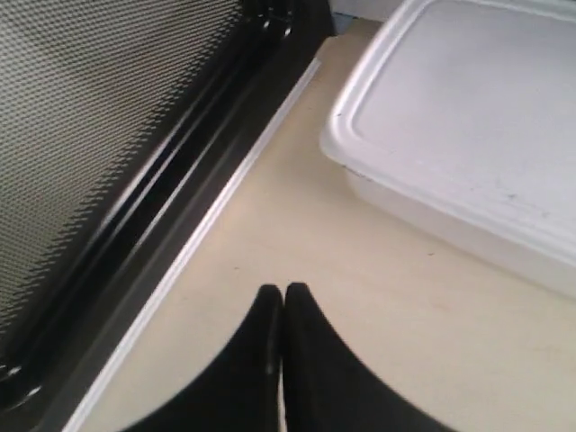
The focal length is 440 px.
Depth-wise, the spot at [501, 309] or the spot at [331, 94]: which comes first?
spot at [501, 309]
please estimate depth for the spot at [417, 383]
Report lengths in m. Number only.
0.227
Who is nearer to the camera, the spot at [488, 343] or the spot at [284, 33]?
spot at [488, 343]
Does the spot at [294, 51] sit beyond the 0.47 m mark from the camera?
nope
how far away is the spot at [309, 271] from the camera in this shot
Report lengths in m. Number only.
0.267
